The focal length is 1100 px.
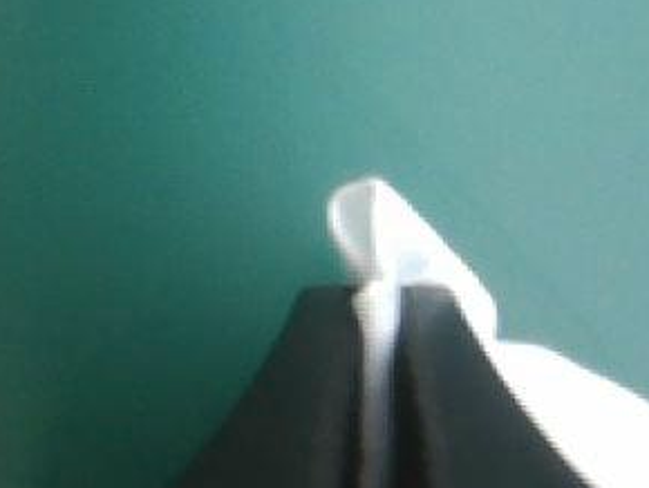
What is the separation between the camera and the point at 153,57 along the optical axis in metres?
0.162

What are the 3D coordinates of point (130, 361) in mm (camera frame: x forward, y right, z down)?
(159, -27, 16)

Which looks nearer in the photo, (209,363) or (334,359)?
(334,359)

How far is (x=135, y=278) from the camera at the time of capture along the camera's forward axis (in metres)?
0.160

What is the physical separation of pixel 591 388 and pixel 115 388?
6.6 cm

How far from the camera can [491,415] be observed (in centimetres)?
9.1

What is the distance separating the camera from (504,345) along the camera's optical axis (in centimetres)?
15.9

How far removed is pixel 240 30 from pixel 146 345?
0.047 m

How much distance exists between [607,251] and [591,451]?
27 millimetres

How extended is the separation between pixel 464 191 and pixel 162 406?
0.170ft

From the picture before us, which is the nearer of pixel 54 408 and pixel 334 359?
pixel 334 359

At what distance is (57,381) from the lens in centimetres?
15.9

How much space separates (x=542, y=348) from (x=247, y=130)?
5.2 cm

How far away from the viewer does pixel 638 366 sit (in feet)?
0.523

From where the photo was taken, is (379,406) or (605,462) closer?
(379,406)

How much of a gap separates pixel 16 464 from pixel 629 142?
0.318 feet

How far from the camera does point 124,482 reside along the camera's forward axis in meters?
0.159

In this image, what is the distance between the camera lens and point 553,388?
158 mm

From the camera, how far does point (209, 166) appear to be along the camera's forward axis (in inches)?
6.33

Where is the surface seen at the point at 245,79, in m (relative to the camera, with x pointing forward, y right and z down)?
(0.162, -0.012, -0.024)

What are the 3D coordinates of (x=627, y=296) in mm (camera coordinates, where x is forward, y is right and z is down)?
(160, 43, 7)
